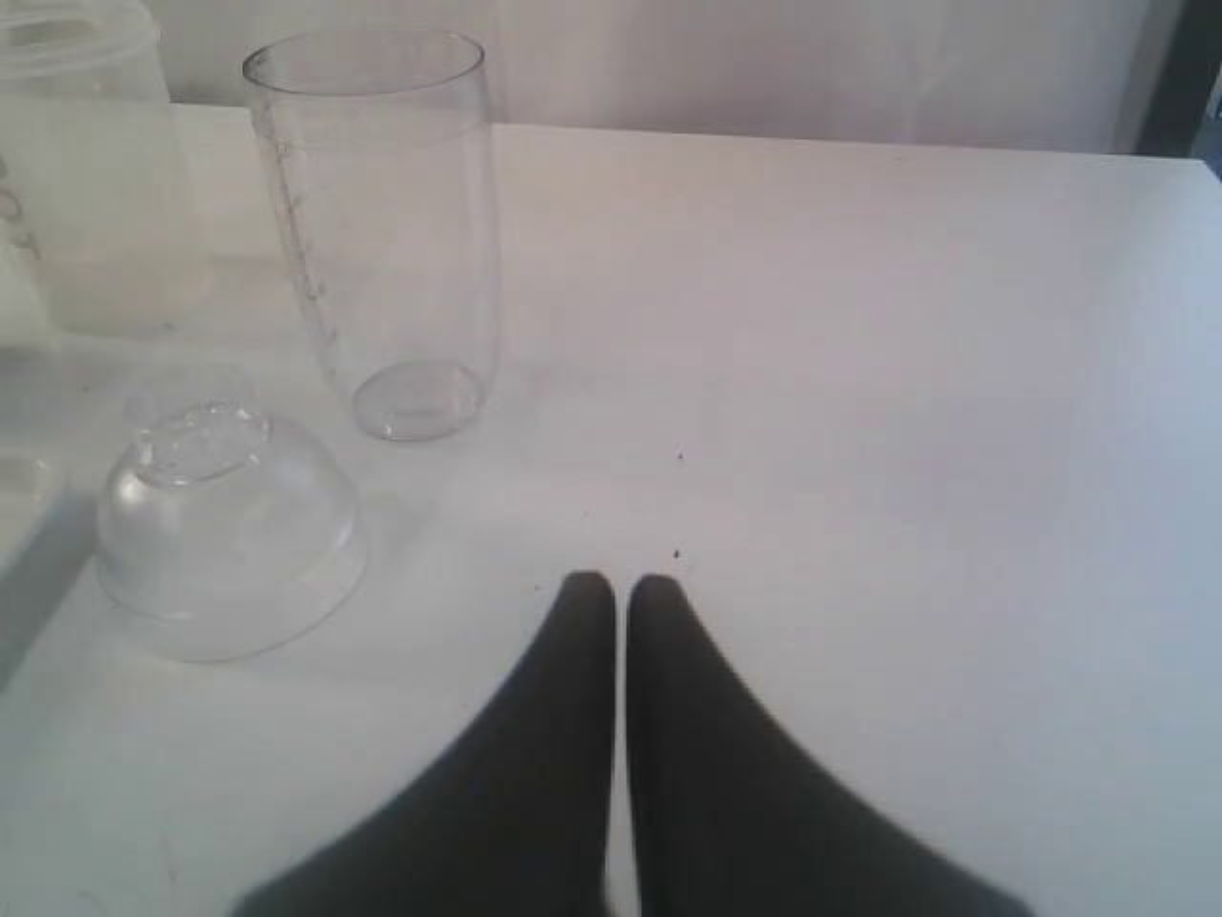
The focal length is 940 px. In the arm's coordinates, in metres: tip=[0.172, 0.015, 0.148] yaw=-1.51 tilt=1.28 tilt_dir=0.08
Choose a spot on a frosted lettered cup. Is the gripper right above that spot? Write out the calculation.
Frosted lettered cup: pixel (86, 161)
Going straight down, the gripper lands: below the picture
Offset right in the picture ≈ -0.242 m
Offset up in the picture ≈ 0.347 m
Picture right, in the arm's axes = (cos(yaw), sin(yaw)) = (cos(-1.51), sin(-1.51)) = (0.061, -0.998)
Picture up, in the arm's axes = (-sin(yaw), cos(yaw)) = (0.998, 0.061)
Move = offset right * picture right + offset up * picture up = -0.242 * (0.061, -0.998) + 0.347 * (0.998, 0.061) = (0.332, 0.263) m
Target = tip + move = (0.172, 0.015) + (0.332, 0.263) = (0.504, 0.278) m
Length of the move = sqrt(0.332^2 + 0.263^2) = 0.424 m
Lined up (within 0.02 m)? 0.424 >= 0.02, so no
